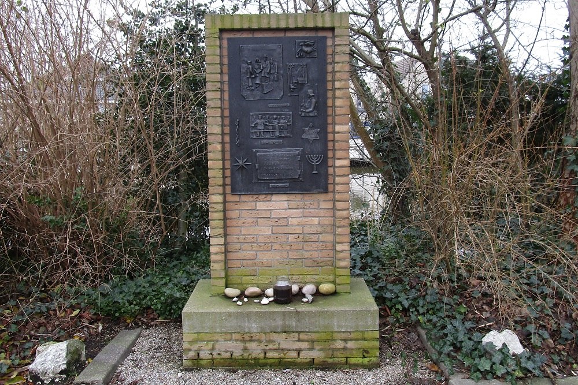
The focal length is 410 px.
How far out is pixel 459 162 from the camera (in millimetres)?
4379

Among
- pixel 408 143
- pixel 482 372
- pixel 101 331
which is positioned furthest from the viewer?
pixel 408 143

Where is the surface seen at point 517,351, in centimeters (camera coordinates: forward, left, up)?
(345, -191, -133)

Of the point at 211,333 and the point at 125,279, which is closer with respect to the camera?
the point at 211,333

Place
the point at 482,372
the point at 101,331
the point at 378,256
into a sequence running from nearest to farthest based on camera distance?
the point at 482,372, the point at 101,331, the point at 378,256

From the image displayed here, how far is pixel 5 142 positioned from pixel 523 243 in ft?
19.6

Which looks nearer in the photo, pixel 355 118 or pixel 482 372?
pixel 482 372

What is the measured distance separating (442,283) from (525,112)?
2.43 meters

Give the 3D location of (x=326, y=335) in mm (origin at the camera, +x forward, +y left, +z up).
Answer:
(3551, -327, -1237)

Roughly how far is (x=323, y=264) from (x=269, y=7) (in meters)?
5.05

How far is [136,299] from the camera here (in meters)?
4.62

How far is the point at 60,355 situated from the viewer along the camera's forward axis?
11.3ft

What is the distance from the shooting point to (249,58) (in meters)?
3.69

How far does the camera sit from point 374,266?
5.03 meters

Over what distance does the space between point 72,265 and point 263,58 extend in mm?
3258

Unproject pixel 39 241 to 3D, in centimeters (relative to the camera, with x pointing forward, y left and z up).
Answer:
(473, 287, -56)

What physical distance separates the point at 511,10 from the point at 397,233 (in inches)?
165

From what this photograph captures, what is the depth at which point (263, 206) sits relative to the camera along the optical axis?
12.6ft

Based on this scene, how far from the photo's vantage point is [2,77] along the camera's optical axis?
432 cm

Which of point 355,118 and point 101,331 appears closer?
point 101,331

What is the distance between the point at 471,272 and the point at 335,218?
6.15ft

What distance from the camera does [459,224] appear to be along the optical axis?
165 inches

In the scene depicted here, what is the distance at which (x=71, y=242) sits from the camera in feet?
15.3
